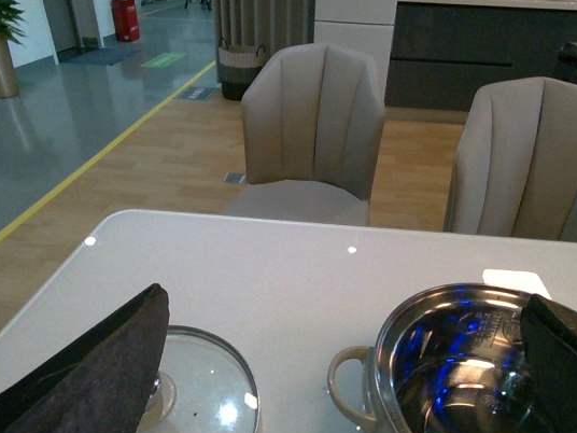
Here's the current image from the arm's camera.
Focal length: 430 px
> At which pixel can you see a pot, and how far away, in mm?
(390,353), 370 millimeters
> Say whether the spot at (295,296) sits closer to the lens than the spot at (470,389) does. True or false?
False.
